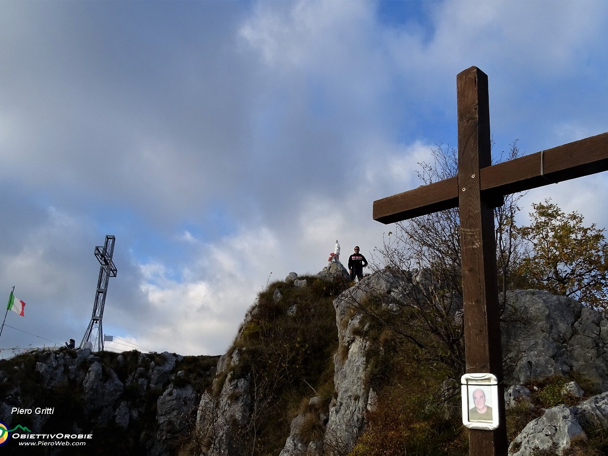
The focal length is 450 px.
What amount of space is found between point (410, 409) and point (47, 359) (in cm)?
2649

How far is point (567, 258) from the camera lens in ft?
56.9

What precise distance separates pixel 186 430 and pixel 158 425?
968cm

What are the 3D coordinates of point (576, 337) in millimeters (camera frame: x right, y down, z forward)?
(5600, 2258, 9201)

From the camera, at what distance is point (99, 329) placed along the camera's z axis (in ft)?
123

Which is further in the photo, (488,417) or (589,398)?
(589,398)

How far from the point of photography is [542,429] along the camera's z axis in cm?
595

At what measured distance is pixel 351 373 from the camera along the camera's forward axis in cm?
1312

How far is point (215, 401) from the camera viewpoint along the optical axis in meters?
17.9

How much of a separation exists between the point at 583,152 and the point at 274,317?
19014 millimetres

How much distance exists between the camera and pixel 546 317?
380 inches

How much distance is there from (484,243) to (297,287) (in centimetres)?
1986

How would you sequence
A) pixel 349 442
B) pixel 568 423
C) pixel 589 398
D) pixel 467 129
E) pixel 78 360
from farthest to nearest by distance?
pixel 78 360 > pixel 349 442 > pixel 589 398 > pixel 568 423 > pixel 467 129

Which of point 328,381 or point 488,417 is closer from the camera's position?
point 488,417

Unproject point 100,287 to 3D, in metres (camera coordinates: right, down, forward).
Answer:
(-18.45, 5.42, 41.71)

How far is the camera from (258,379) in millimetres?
17809

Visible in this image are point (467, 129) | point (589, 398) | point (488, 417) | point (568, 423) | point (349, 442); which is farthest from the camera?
point (349, 442)

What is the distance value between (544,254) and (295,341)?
1061 cm

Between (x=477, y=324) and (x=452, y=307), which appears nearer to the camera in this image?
(x=477, y=324)

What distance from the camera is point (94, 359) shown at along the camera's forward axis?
29.7 m

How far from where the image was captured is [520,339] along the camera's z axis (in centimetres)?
953

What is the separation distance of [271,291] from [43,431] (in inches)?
628

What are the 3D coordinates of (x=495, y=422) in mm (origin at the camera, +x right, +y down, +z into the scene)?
(1354, 1370, 3178)
